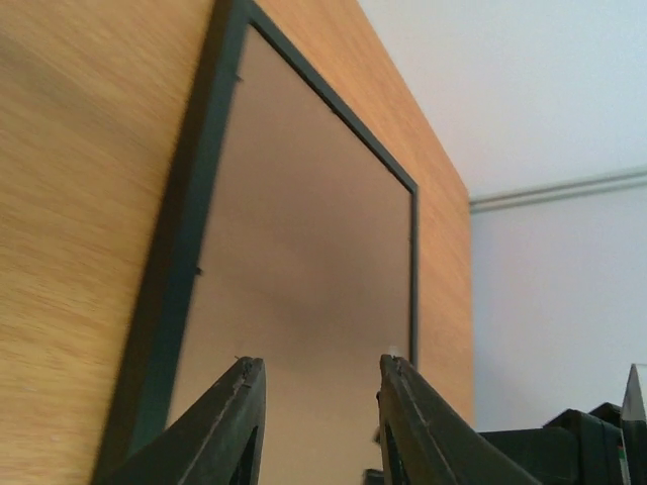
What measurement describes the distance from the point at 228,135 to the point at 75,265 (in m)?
0.12

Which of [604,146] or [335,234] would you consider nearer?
[335,234]

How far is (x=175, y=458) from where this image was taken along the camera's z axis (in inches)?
2.11

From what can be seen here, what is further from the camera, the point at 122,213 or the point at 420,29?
the point at 420,29

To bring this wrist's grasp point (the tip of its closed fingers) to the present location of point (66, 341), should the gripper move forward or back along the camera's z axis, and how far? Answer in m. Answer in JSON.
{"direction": "forward", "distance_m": 0.087}

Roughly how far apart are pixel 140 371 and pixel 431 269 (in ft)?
1.60

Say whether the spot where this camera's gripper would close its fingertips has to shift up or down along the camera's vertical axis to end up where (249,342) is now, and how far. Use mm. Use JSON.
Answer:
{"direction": "down", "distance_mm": 33}

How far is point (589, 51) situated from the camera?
1.736 feet

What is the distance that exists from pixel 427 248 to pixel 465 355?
23.3 cm

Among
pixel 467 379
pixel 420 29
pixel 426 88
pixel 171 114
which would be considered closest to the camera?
pixel 171 114

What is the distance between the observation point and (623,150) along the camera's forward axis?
0.69m

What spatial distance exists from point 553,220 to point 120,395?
832 millimetres

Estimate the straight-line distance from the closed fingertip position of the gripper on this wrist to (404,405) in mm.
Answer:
29

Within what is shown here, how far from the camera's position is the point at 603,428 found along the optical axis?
6.20 inches

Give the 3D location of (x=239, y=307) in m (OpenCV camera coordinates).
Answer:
(-0.052, 0.044, 0.253)

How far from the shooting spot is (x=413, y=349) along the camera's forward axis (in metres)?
0.45

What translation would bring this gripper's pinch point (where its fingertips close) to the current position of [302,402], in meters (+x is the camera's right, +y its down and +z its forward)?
(-0.014, 0.087, 0.198)

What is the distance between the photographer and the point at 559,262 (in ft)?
2.46

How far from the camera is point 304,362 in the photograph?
0.30 meters

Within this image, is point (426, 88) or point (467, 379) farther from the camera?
point (467, 379)

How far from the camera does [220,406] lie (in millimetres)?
68

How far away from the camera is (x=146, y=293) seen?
0.21m

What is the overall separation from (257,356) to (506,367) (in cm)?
62.1

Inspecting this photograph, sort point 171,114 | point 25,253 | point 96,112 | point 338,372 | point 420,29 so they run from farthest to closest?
point 420,29 > point 338,372 > point 171,114 > point 96,112 > point 25,253

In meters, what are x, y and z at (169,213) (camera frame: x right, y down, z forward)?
(-0.086, -0.015, 0.225)

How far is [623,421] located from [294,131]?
275mm

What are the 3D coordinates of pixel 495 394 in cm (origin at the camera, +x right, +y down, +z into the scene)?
(31.8, 28.1, 71.2)
